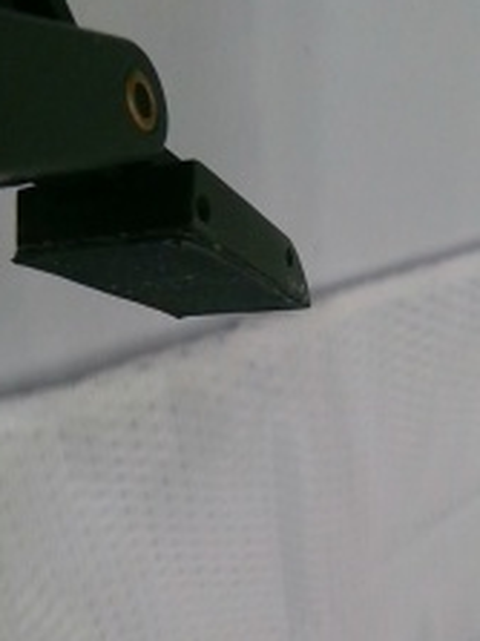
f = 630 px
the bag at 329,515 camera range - 10 inches
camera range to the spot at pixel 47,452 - 7 inches
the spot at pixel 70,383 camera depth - 7 inches
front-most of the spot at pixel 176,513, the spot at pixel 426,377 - the spot at pixel 176,513
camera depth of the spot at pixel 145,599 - 8 inches
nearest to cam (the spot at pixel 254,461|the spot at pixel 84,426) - the spot at pixel 84,426
